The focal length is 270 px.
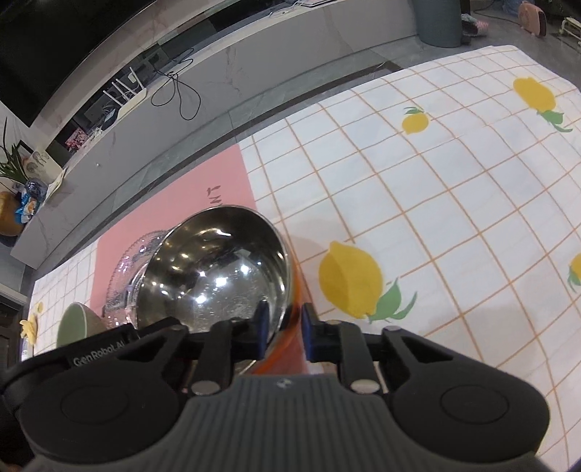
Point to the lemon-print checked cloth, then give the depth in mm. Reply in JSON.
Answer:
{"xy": [453, 204], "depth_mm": 193}

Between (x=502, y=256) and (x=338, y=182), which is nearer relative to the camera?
(x=502, y=256)

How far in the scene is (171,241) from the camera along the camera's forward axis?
183mm

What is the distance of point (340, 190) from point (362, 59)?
3.780ft

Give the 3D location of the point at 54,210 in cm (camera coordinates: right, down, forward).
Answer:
(-141.5, -21.0, 120.8)

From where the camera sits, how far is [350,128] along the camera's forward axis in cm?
27.2

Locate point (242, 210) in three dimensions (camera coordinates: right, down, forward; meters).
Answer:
(-0.026, -0.021, 0.164)

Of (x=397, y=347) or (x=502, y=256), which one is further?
(x=502, y=256)

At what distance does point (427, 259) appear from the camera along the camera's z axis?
0.18 m

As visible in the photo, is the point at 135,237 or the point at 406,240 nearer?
the point at 406,240

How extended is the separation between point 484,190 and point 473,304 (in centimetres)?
10.2

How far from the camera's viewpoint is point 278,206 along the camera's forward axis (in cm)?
26.0

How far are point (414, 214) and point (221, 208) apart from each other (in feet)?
0.49

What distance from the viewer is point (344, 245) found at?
0.22 m

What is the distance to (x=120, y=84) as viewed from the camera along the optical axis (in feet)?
3.30

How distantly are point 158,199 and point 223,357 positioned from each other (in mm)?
337

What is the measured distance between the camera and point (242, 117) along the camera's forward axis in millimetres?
1099

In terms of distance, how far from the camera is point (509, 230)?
0.536 feet
